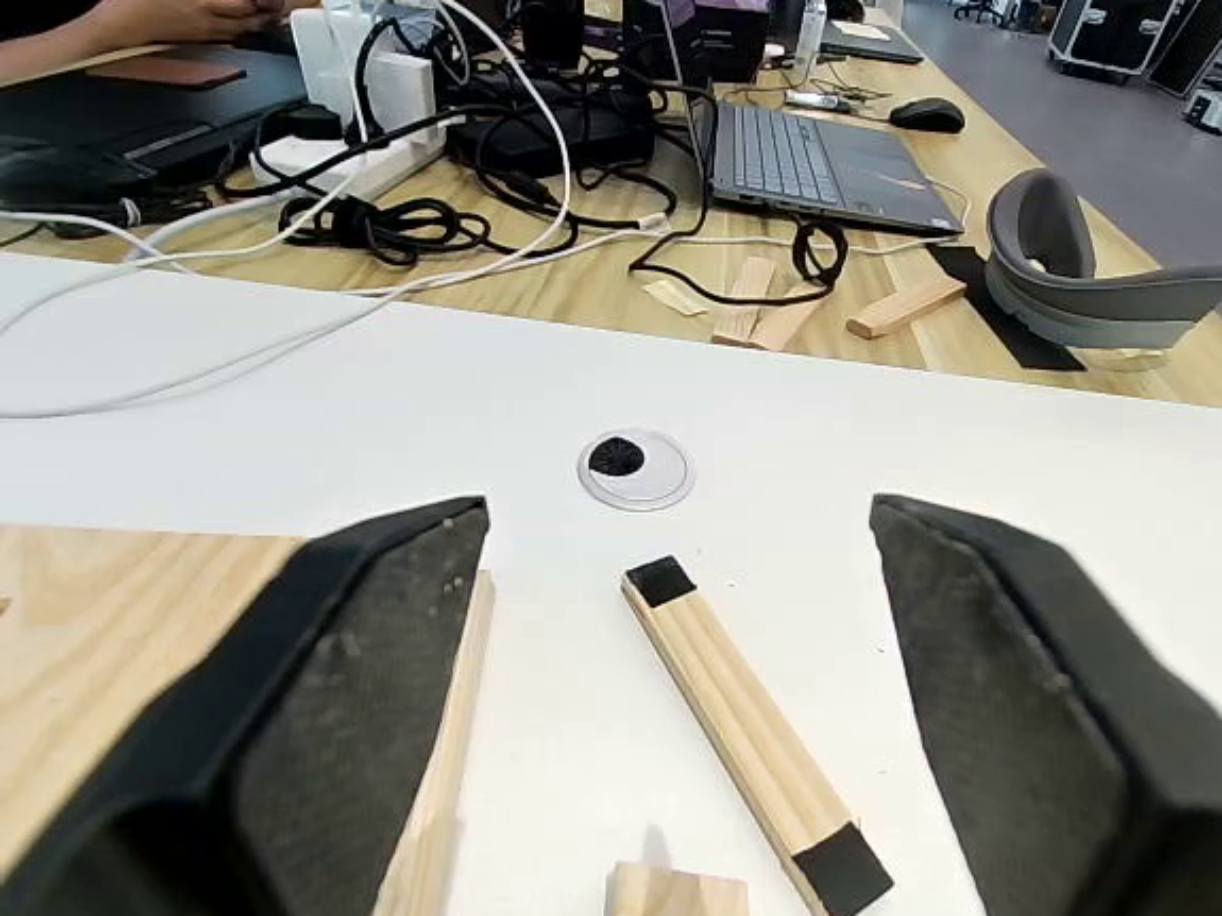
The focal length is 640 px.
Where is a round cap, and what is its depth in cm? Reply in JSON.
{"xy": [634, 468], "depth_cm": 30.8}
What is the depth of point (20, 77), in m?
0.690
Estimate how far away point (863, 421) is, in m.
0.357
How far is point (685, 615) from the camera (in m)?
0.241
